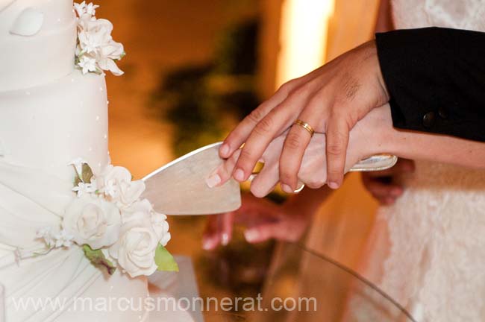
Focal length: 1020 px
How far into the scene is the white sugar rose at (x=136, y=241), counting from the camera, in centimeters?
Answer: Approx. 91.3 cm
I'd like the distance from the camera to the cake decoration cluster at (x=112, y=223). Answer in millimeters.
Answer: Approx. 913 mm
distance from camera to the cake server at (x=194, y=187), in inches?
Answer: Approx. 40.7 in
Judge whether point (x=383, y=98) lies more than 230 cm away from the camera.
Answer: No
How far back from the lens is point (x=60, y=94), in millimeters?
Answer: Approx. 895 mm
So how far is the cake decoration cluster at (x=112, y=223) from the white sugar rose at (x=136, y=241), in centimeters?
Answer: Approx. 2.8 cm
